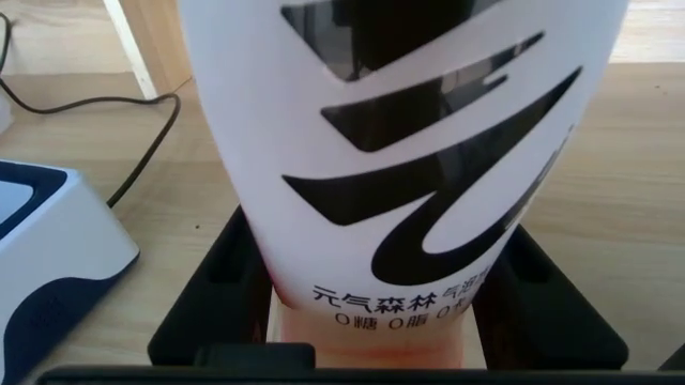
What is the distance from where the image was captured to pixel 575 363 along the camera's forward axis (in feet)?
0.212

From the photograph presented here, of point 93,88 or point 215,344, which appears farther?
point 93,88

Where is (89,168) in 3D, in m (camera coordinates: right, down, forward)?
(-0.220, -0.022, 0.306)

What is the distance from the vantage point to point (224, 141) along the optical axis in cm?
6.0

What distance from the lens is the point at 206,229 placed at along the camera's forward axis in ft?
0.774

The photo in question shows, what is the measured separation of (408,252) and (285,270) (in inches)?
1.12

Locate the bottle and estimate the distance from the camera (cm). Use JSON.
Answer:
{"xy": [407, 139], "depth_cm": 5.0}

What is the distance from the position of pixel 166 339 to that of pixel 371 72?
0.205 ft

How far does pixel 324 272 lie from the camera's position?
0.072 metres

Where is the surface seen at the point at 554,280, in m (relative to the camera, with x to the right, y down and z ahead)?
(0.048, 0.020, 0.080)

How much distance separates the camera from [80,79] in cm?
48.8

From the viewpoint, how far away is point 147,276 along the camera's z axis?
208 millimetres

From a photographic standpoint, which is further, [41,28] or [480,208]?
[41,28]

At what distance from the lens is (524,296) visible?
0.076 meters

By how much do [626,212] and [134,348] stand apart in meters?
0.293

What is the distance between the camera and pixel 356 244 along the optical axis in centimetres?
6.4

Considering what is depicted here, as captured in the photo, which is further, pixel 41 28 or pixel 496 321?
pixel 41 28

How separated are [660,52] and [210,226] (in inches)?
19.34
